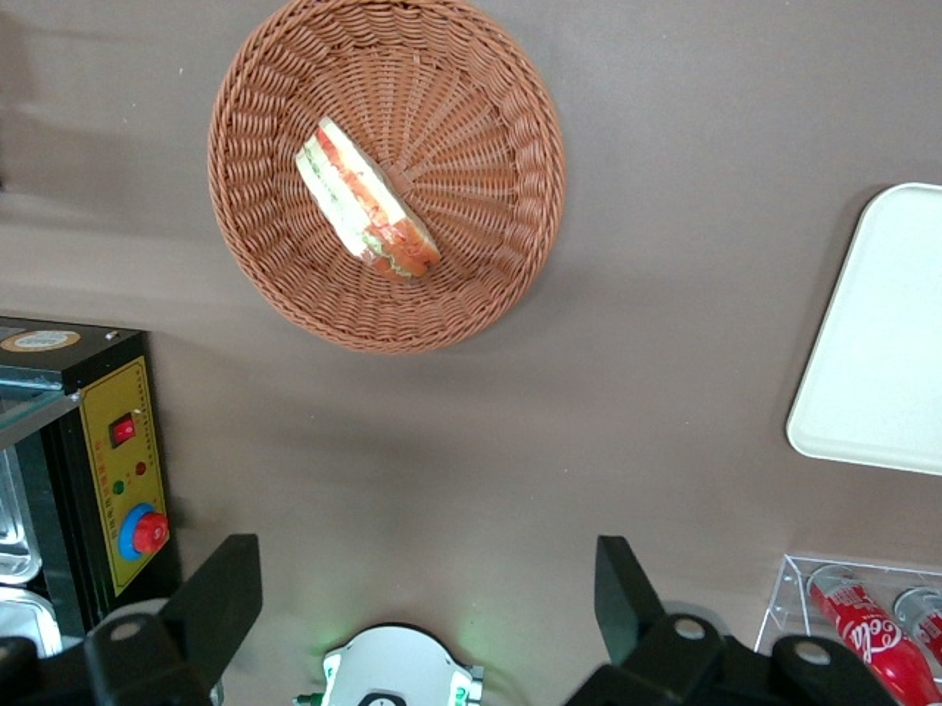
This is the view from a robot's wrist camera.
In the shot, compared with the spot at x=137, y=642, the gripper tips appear higher.
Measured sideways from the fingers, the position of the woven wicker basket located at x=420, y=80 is 32 millimeters left.
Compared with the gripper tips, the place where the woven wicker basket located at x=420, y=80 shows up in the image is higher.
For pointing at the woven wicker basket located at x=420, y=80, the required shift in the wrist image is up.
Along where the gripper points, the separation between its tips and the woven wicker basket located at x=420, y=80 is 358 millimeters.
